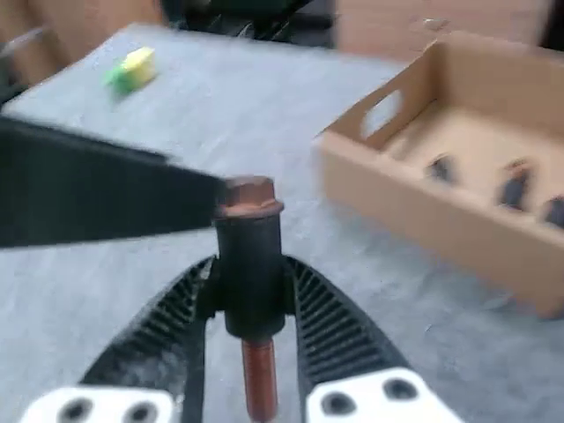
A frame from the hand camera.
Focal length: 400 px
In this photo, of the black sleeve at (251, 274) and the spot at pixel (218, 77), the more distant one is the spot at pixel (218, 77).
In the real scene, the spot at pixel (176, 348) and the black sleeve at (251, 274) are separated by 3.5 cm, point to point.
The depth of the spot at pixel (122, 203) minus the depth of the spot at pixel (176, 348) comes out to 3.3 cm.
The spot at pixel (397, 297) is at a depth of 26.2 cm.
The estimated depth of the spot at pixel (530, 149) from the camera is 33.5 cm.
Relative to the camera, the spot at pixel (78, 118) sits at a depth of 51.9 cm.
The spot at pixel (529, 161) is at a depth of 32.7 cm.
